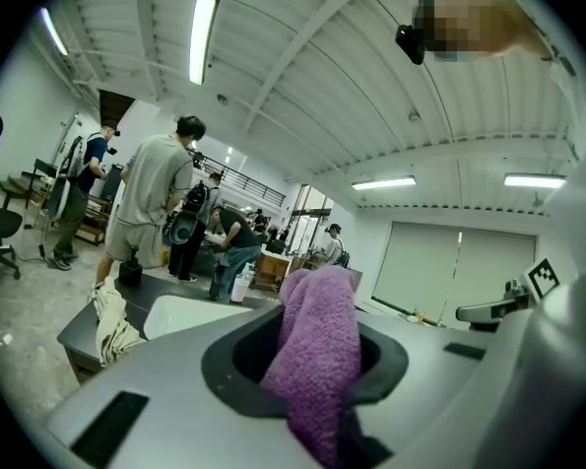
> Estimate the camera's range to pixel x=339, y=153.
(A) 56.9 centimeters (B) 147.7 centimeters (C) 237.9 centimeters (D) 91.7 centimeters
(C)
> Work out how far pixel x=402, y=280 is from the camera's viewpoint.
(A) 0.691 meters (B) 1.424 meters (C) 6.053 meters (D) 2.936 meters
(D)
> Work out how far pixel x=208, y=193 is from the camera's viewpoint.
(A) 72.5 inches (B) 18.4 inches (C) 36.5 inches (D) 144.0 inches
(A)
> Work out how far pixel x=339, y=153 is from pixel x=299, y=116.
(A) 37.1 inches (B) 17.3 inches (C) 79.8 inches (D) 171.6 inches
(A)
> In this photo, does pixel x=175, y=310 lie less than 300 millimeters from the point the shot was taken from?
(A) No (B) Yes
(A)
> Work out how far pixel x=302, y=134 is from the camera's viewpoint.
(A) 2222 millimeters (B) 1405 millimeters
(A)
